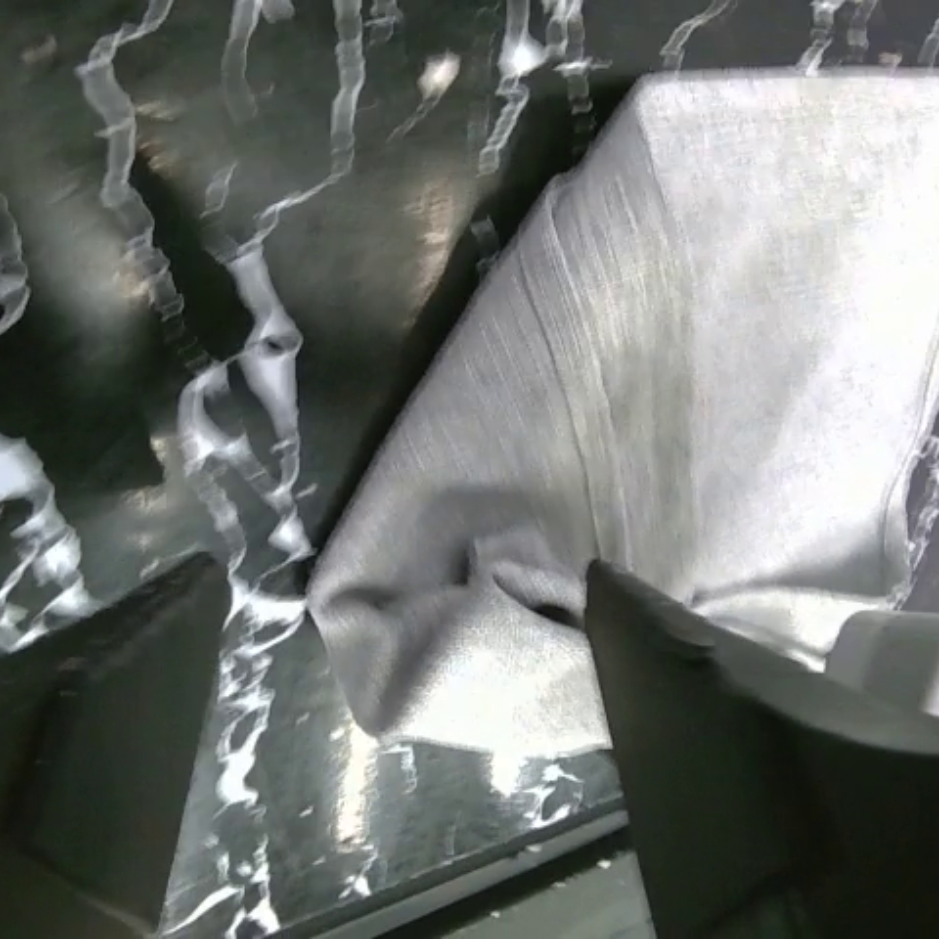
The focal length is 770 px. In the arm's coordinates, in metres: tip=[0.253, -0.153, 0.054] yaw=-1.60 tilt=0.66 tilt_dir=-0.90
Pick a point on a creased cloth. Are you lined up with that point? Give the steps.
Creased cloth: pixel (683, 390)
Spot straight below the gripper: (314, 482)
Gap right in the image ~ 0.121 m
Gap up in the image ~ 0.005 m
Image right, in the arm's axes = (cos(yaw), sin(yaw)) = (cos(-1.60), sin(-1.60)) = (-0.029, -1.000)
Image up, in the arm's axes = (-sin(yaw), cos(yaw)) = (1.000, -0.029)
Move = gap right * image right + gap up * image up = 0.121 * (-0.029, -1.000) + 0.005 * (1.000, -0.029) = (0.001, -0.121) m
New position = tip + move = (0.253, -0.153) + (0.001, -0.121) = (0.254, -0.274) m
Distance to move = sqrt(0.001**2 + (-0.121)**2) = 0.121 m
Lined up (within 0.02 m)? 0.121 >= 0.02, so no
